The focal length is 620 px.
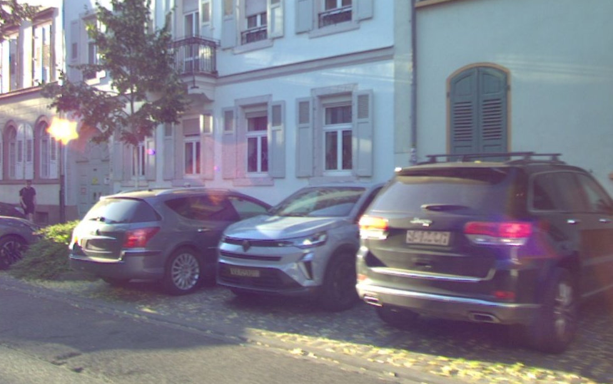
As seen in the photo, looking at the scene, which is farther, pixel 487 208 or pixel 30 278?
pixel 30 278

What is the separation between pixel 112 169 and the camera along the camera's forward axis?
20.4m

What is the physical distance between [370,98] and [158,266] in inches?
288

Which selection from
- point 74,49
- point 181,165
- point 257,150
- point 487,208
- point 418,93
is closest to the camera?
point 487,208

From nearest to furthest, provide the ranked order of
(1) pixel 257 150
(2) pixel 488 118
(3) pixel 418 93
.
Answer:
1. (2) pixel 488 118
2. (3) pixel 418 93
3. (1) pixel 257 150

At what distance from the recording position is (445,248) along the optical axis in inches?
219

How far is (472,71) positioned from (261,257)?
718 cm

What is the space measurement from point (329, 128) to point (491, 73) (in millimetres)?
4220

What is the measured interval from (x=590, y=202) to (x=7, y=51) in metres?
24.7

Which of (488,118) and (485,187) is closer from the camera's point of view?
(485,187)

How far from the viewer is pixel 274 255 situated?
729cm

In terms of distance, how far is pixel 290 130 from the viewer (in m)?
15.6

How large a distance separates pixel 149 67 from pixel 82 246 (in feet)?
13.4

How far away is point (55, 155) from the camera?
896 inches

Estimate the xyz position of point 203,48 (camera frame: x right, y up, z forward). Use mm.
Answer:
(-2914, 3962, 17531)

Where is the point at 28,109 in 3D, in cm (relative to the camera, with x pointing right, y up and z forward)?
(-1097, 318, 2419)

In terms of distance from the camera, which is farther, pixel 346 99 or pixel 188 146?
pixel 188 146

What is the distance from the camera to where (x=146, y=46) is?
454 inches

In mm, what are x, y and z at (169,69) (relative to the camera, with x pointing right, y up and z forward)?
(-2785, 2426, 12561)

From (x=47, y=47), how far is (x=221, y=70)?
9.87m

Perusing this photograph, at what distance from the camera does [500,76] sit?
1216cm

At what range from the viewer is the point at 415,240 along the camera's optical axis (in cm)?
572

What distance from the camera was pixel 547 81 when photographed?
459 inches
